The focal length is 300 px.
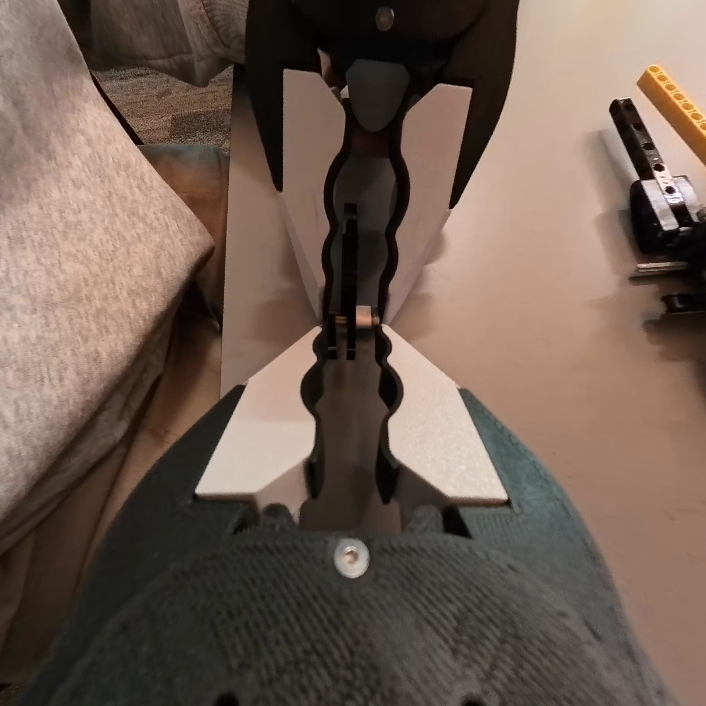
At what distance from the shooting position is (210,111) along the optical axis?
1.25 m

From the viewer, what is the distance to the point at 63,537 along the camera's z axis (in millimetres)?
170

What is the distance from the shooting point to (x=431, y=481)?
6.6 centimetres

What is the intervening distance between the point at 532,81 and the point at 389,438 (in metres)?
0.28

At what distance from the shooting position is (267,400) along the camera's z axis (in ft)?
0.29

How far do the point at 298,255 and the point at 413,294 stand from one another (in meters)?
0.07

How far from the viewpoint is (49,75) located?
163 mm

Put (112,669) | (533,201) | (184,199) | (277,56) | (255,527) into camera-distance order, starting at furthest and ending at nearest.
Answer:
1. (184,199)
2. (533,201)
3. (277,56)
4. (255,527)
5. (112,669)

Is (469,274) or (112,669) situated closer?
(112,669)

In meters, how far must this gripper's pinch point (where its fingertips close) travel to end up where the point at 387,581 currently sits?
0.12

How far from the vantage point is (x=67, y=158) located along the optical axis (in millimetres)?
170

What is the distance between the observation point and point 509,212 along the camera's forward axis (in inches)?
7.10

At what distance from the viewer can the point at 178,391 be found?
0.688 feet

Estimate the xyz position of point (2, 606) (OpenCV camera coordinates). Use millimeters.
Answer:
(-188, 136, 159)

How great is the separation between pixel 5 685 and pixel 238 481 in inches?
10.79

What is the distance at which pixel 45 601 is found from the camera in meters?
0.16

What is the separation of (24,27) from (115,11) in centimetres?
9.4

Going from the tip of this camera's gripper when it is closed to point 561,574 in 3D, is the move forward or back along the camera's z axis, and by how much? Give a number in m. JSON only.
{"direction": "back", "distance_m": 0.101}

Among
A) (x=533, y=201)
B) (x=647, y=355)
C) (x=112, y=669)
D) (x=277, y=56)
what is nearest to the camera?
(x=112, y=669)

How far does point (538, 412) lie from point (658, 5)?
33.8cm

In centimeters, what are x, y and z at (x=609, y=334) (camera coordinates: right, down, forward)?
(13.3, -1.0, 15.3)

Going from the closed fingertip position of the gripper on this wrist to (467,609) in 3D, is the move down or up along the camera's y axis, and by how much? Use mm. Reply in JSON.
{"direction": "down", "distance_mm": 53}

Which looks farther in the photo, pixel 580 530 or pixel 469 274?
pixel 469 274

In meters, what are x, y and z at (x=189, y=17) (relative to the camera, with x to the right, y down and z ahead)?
(-0.104, -0.213, 0.188)

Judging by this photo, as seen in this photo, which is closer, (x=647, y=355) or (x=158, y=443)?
(x=647, y=355)

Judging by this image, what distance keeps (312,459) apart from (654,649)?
0.524 ft

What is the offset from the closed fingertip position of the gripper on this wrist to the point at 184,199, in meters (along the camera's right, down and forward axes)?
(-0.144, -0.117, 0.101)
